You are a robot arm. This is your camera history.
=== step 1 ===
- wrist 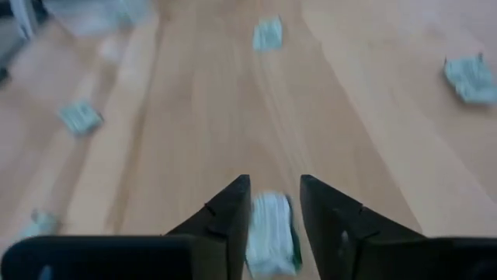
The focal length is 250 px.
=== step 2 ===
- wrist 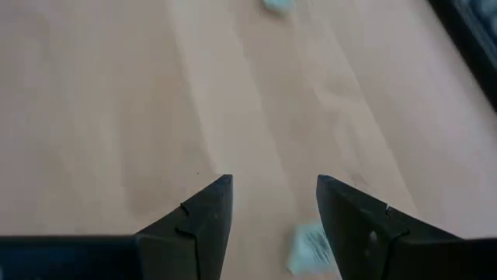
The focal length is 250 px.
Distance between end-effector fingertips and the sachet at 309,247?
About 71 mm
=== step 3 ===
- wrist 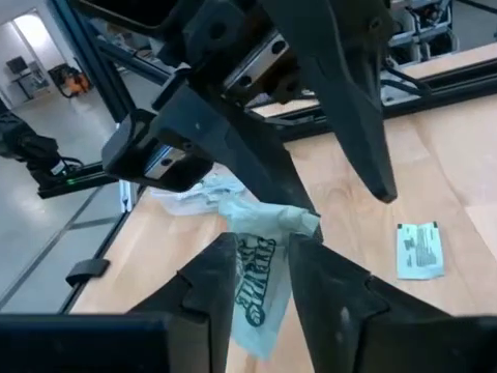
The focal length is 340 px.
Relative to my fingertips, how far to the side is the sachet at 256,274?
Left by 1 mm
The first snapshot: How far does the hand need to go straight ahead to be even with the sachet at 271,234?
About 28 mm
